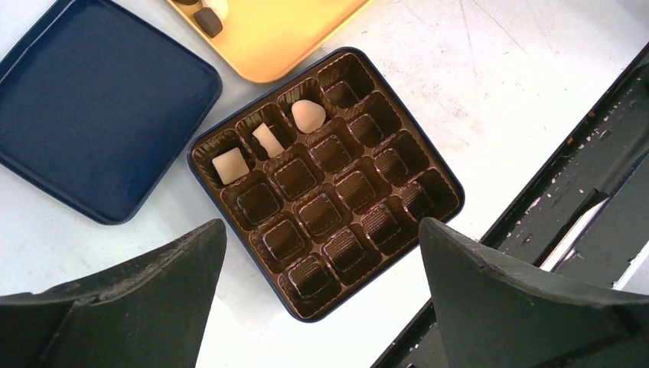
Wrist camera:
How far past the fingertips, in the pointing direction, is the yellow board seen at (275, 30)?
0.268 metres from the fingertips.

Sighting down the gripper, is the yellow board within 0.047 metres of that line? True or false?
False.

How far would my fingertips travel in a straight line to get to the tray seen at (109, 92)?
0.302 metres away.

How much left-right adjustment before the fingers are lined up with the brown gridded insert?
It comes to 0.006 metres to the right.

